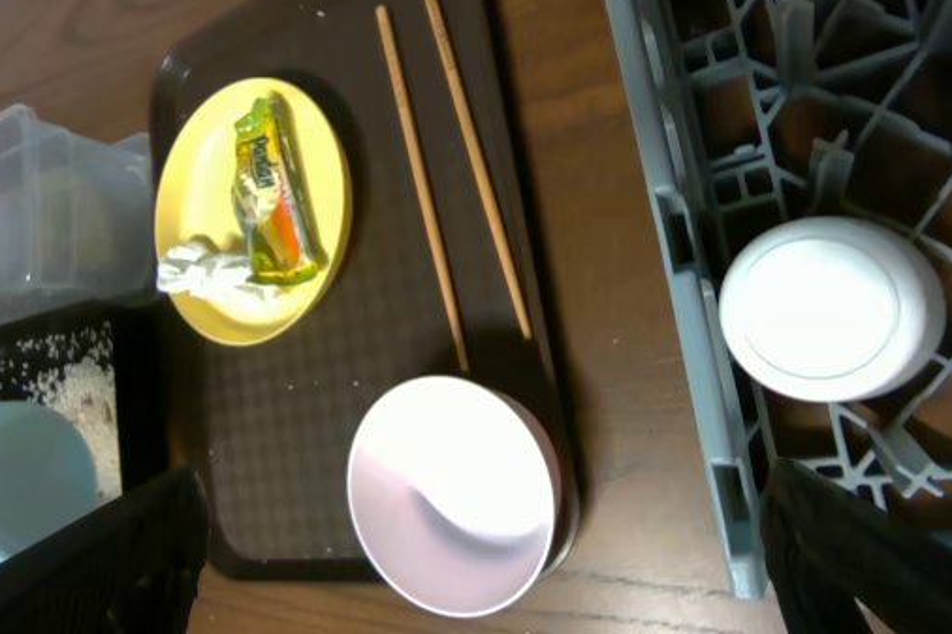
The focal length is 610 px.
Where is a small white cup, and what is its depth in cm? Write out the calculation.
Pixel: (830, 292)
Edges: (832, 219), (832, 399)
Size in the image = 399 - 219 = 180 px
True size: about 5.8 cm
Depth = focal length * true size / size in the image = 610 * 5.8 / 180 = 19.7 cm
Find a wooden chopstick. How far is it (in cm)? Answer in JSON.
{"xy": [497, 221], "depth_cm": 34.5}
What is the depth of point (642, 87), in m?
0.22
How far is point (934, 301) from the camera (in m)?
0.20
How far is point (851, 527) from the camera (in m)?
0.07
